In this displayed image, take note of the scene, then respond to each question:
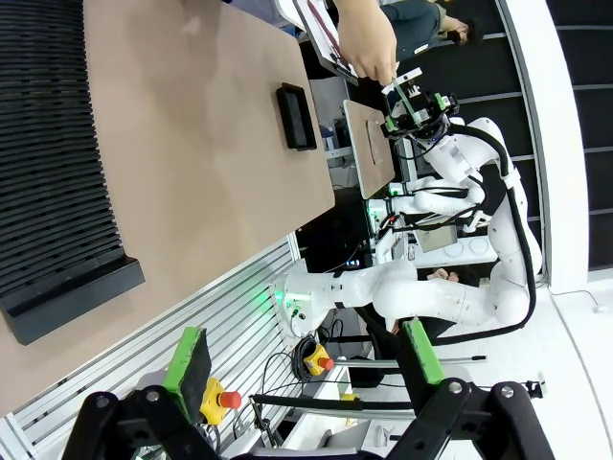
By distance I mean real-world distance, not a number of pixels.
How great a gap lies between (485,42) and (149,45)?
4.668m

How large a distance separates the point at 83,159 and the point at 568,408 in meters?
3.570

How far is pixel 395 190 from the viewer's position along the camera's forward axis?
8.731 feet

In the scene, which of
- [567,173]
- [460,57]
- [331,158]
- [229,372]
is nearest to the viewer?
[229,372]

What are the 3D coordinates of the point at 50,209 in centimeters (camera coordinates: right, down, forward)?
(-27.7, -2.8, 30.5)

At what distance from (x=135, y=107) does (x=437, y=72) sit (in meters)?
4.576

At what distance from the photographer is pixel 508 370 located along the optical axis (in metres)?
3.006

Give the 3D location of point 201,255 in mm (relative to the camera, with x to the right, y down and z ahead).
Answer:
(-174, 34, 561)

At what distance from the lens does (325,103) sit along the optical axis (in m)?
2.909

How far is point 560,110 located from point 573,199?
1144mm

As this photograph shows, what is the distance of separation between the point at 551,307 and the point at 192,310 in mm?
4565

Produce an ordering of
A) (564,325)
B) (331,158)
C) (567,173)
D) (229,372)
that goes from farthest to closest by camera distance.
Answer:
(567,173) → (564,325) → (331,158) → (229,372)

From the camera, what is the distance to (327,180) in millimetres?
1119

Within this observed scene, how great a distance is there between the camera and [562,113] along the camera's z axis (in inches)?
129.95

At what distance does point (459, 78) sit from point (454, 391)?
15.910 ft

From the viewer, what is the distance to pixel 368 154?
2140mm

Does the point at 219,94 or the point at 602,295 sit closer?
the point at 219,94

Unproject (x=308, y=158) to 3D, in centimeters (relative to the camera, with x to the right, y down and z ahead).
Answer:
(0.8, -22.4, 100.3)

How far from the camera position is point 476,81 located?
3.897 metres

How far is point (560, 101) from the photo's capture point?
10.721 feet

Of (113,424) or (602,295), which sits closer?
(113,424)

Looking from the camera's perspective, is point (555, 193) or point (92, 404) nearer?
point (92, 404)

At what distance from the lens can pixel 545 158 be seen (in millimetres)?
3557
